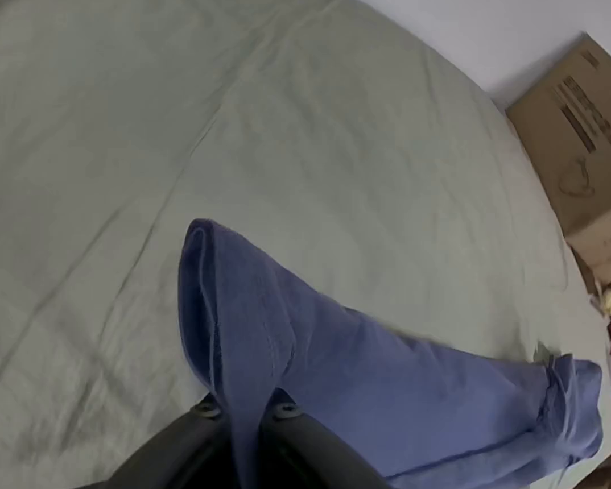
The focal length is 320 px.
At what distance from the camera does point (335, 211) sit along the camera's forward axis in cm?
28.8

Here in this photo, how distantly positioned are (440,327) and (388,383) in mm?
98

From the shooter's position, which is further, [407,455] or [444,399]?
[444,399]

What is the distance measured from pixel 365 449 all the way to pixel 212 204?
0.699 ft

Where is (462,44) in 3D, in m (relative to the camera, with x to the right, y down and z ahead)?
(0.550, -0.657, 0.876)

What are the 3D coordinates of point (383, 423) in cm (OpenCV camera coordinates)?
(6.3, 13.3, 21.6)

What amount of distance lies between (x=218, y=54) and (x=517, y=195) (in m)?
0.634

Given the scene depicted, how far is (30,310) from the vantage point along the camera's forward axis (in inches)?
5.40

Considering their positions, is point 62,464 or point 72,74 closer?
point 62,464

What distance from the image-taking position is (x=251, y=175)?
259mm

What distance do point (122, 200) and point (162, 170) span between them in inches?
1.59

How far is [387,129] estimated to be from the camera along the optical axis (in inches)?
16.17

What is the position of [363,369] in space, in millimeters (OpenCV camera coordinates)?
(44, 90, 222)

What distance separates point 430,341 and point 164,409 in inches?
9.06

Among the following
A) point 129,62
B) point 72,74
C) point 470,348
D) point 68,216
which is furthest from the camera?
point 470,348

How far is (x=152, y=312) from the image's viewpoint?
0.578ft

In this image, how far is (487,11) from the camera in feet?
2.494

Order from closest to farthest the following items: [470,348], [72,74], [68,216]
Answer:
[68,216], [72,74], [470,348]

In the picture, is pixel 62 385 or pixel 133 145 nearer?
pixel 62 385

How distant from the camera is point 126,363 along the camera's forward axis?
15.6 centimetres

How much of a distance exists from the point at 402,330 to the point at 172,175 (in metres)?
0.227

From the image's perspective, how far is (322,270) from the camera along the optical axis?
0.830ft

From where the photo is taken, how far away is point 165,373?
0.542 ft
